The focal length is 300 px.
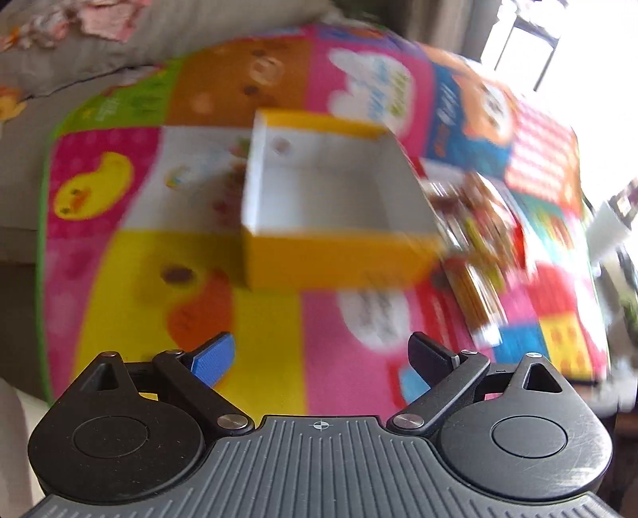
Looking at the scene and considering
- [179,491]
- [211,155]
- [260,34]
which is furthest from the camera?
[260,34]

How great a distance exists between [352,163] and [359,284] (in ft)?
0.612

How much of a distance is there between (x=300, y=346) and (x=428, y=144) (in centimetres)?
38.6

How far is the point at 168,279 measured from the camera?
25.6 cm

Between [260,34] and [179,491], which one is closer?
[179,491]

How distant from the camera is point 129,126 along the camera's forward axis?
35.1cm

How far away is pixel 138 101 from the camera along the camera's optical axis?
0.347 m

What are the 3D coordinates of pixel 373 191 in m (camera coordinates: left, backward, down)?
(-0.069, -0.376, -0.091)

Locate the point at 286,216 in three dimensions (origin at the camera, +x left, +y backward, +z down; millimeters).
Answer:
(35, -327, -51)

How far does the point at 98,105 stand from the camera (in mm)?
344

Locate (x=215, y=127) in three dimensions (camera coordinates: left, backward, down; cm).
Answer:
(14.8, -38.2, -19.3)

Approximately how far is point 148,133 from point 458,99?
0.502 meters

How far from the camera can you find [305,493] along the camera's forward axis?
0.040m

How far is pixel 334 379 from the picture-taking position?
235 millimetres

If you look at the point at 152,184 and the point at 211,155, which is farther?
the point at 211,155

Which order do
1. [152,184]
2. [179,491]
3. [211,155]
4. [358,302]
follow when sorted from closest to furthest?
[179,491] → [358,302] → [152,184] → [211,155]

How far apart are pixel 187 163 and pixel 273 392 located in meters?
0.310

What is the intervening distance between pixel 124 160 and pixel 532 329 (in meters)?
0.599

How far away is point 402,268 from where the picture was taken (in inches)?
10.25

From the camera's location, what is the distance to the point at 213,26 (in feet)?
2.383

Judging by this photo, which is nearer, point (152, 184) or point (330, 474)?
point (330, 474)

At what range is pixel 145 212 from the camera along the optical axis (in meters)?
0.300

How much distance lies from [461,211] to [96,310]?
0.430 metres
